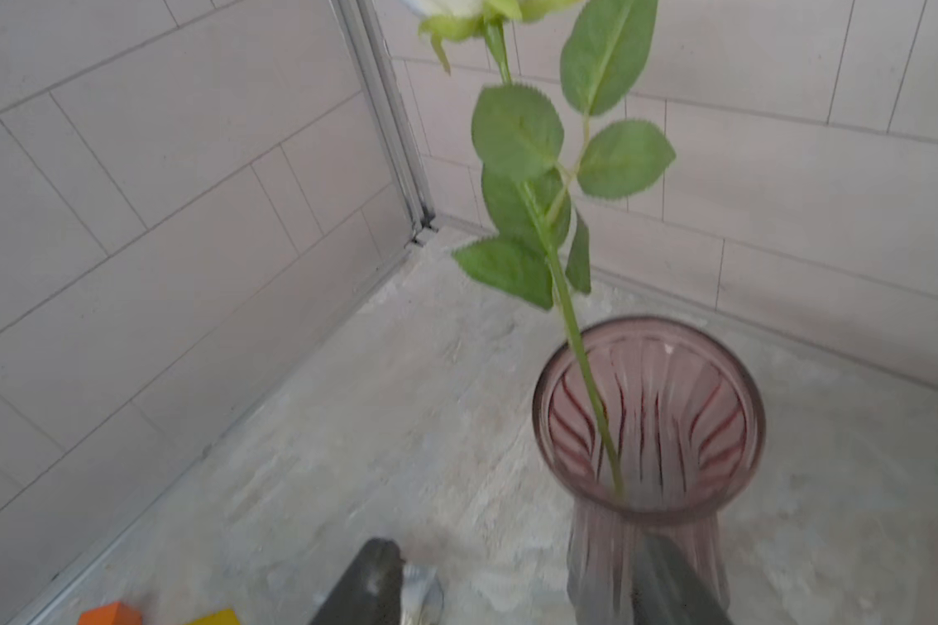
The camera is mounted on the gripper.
Operator: What's the distance between the gripper's fingertips and the purple vase?
Robot: 194 millimetres.
